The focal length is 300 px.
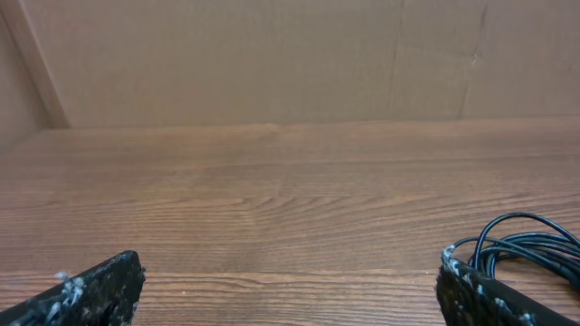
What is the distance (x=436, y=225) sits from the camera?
1.134ft

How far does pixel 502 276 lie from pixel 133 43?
64.9cm

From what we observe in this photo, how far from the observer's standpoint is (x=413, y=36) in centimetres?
53.7

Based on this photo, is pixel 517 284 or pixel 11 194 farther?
pixel 11 194

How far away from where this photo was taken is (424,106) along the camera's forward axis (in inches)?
23.57

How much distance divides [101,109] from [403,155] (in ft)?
1.95

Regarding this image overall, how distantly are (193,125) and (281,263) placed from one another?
0.42m

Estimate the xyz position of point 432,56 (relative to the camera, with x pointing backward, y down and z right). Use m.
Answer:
(-0.553, -0.196, 0.263)

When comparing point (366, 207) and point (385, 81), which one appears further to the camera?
point (385, 81)

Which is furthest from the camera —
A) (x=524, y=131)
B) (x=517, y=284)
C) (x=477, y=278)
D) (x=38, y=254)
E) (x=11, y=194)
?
(x=524, y=131)

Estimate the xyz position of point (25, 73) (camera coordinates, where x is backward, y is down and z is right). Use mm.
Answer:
(-593, -174, -515)

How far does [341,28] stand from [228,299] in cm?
46.8

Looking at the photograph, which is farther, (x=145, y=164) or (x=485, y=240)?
(x=145, y=164)

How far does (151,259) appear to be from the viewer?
31.9 cm

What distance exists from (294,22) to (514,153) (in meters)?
0.42

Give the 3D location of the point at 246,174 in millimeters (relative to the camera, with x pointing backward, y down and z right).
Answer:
(-459, 17, -65)

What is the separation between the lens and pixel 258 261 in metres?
0.31

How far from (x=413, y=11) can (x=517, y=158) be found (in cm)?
29.6

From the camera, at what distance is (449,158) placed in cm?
47.0

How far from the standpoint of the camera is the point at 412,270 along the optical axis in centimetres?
29.3

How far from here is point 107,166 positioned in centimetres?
49.8

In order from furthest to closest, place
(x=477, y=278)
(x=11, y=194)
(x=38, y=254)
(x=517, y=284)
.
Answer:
1. (x=11, y=194)
2. (x=38, y=254)
3. (x=517, y=284)
4. (x=477, y=278)

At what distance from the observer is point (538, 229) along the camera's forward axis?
33.3cm
